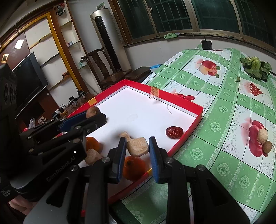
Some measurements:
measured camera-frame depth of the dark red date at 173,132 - 154 millimetres
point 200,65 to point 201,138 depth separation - 141 millimetres
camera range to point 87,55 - 1282 millimetres
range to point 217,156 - 115 millimetres
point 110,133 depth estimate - 207 millimetres
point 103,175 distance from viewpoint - 62 millimetres
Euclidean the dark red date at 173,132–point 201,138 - 52 millimetres
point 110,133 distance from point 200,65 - 348 millimetres
